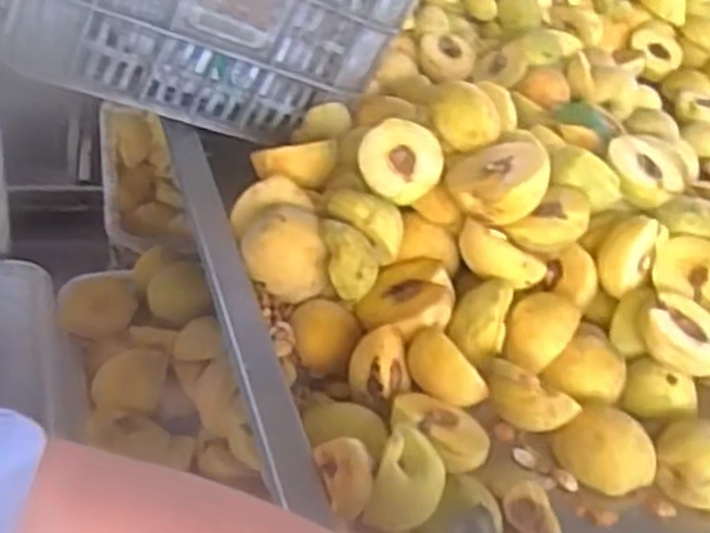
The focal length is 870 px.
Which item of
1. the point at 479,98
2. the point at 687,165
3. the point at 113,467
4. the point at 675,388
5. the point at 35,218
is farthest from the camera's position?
the point at 35,218

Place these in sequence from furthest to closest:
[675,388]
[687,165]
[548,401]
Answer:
[687,165] > [675,388] > [548,401]

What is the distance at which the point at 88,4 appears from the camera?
2.370 feet

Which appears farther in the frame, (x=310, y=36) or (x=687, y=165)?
(x=687, y=165)

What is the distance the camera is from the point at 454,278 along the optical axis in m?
0.699

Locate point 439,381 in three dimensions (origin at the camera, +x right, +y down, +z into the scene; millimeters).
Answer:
(59, 81, 613)

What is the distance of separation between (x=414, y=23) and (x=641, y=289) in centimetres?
49.7

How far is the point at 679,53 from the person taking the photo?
1209 millimetres

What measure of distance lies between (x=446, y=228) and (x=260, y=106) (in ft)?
0.812

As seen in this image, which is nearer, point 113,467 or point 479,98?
point 113,467

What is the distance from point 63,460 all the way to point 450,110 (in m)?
0.493

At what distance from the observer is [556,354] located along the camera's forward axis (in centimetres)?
64.0

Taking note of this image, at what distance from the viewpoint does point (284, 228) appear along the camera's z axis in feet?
2.156

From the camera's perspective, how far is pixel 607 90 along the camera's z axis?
1042 mm

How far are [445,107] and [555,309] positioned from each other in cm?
19.2

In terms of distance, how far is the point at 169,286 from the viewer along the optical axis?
82.5 cm

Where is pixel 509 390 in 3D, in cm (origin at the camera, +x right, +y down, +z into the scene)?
(10.5, 8.5, 59.8)

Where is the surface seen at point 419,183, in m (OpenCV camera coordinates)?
(0.051, -0.065, 0.686)

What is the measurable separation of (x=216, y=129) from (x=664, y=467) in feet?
1.637

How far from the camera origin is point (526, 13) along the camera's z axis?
1.164 meters

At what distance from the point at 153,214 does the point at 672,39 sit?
748mm

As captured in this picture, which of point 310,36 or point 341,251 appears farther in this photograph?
point 310,36

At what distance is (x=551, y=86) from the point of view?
3.467 ft
